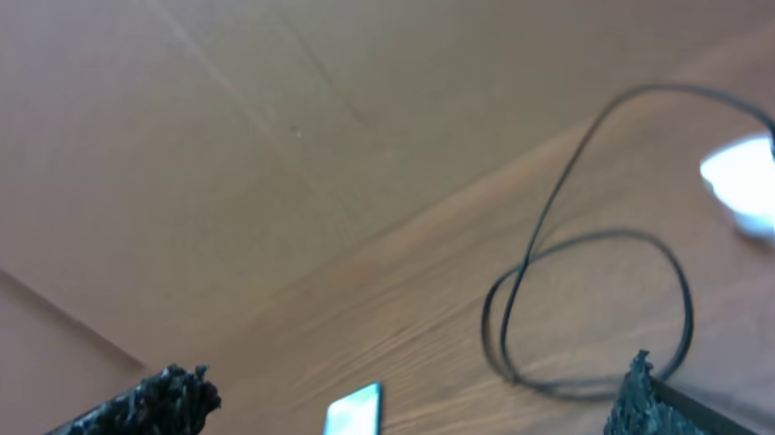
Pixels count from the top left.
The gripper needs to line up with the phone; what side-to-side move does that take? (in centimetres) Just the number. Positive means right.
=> -6.6
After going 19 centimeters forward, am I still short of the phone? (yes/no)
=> Yes
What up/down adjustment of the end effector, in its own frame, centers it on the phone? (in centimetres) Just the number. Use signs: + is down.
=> +30.4
